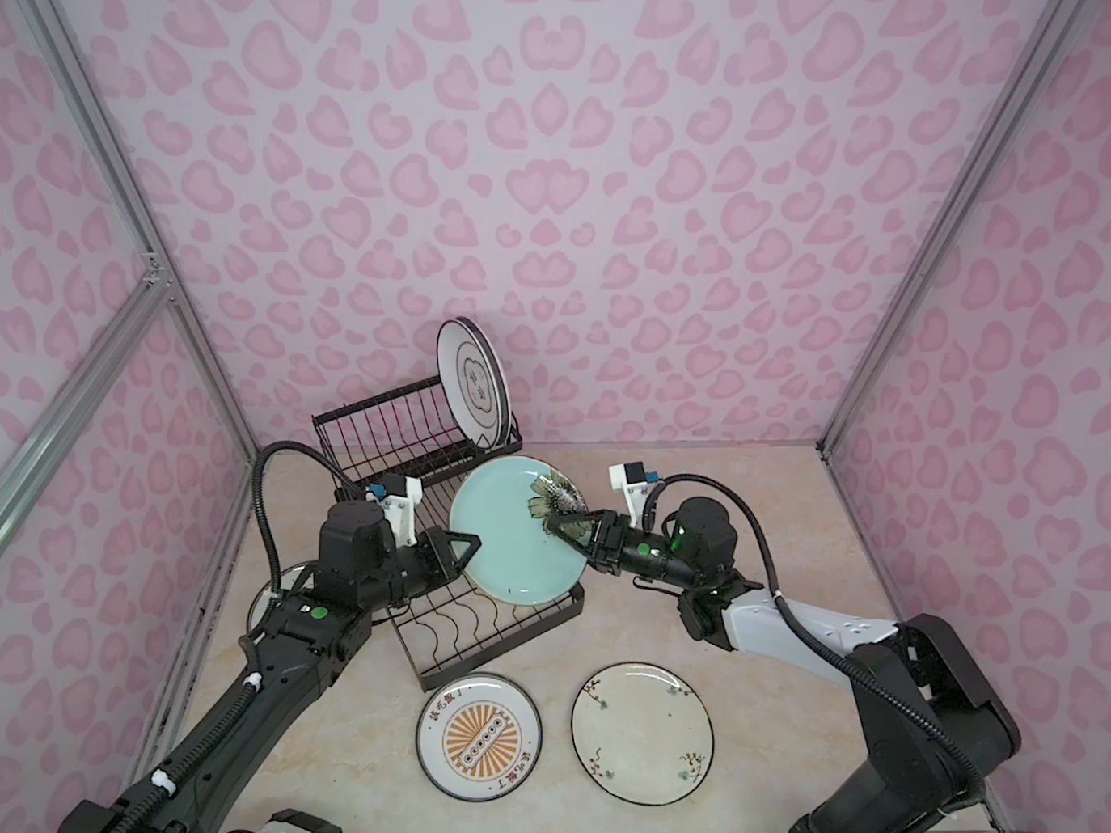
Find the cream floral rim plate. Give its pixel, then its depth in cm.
(642, 733), 86.1 cm
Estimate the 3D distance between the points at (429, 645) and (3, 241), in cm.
73.2
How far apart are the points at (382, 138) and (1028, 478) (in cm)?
99.4
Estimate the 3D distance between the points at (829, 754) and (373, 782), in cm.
63.6
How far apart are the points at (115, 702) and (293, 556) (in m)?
0.33
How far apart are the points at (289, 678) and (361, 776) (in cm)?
39.2
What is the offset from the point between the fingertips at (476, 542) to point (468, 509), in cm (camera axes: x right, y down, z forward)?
-1.0, -4.3, -0.3
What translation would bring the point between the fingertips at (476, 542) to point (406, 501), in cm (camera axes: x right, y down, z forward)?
-8.1, -5.3, -5.7
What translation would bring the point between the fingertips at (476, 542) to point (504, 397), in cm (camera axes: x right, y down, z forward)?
3.5, -19.6, 5.3
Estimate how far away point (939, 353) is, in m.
0.96
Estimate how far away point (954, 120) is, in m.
0.81
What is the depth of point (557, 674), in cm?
92.8
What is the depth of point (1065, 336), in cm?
74.6
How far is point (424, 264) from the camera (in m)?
0.98
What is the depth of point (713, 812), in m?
0.82
